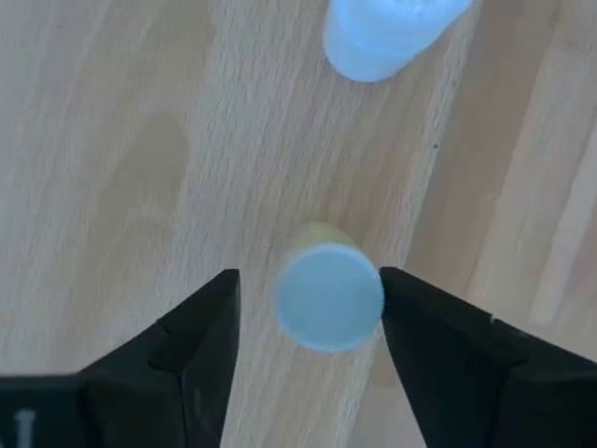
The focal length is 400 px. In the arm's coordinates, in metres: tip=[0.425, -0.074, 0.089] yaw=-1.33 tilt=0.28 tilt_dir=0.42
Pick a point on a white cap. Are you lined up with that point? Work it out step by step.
White cap: pixel (330, 296)
Where the gripper would land: (312, 288)
Offset right in the image ≈ 0.003 m
Offset up in the image ≈ 0.001 m
Image right, in the arm's axes = (cos(yaw), sin(yaw)) = (cos(-1.33), sin(-1.33)) = (0.238, -0.971)
Image up, in the arm's axes = (-sin(yaw), cos(yaw)) = (0.971, 0.238)
Move = offset right × image right + offset up × image up = 0.003 × (0.238, -0.971) + 0.001 × (0.971, 0.238) = (0.002, -0.003) m
Target = tip + move = (0.425, -0.074) + (0.002, -0.003) = (0.427, -0.077) m
Length of the move = √(0.002² + (-0.003)²) = 0.004 m
Lined up (within 0.02 m)? 0.004 < 0.02, so yes
